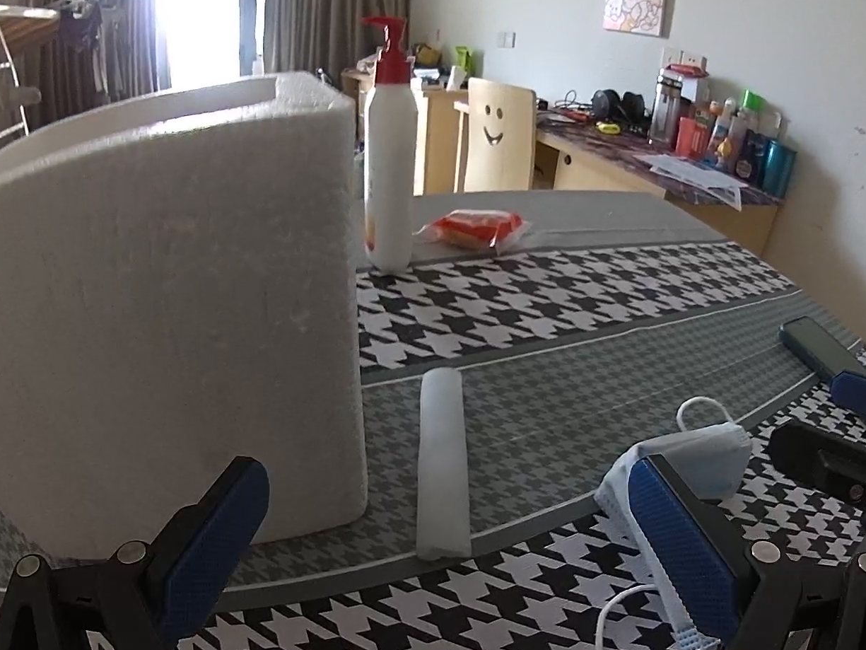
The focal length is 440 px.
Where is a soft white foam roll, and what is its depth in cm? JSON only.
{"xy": [442, 462], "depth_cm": 19.3}
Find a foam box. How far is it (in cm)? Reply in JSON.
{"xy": [126, 300], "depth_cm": 8.0}
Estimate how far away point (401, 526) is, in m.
0.173
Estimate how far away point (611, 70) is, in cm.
135.5
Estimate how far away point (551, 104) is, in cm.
172.7
